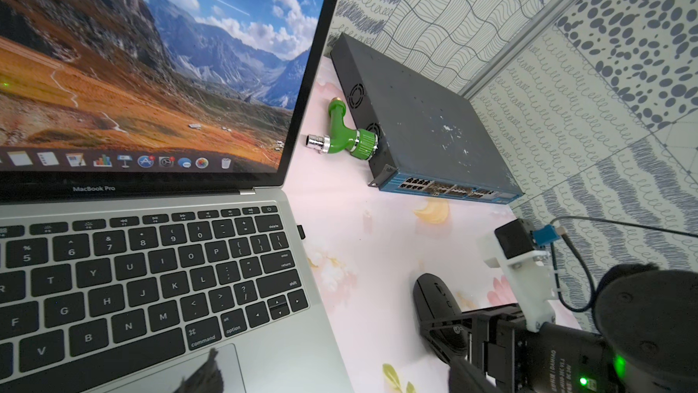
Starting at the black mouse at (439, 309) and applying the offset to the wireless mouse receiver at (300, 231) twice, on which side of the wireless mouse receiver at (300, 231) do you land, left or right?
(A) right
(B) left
(B) left
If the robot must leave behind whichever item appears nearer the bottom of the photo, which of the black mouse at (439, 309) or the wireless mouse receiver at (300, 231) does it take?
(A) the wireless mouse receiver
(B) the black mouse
(A) the wireless mouse receiver
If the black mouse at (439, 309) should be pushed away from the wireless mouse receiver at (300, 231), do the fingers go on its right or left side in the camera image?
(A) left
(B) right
(A) left
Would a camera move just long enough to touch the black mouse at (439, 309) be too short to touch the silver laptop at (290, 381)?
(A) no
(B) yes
(A) no
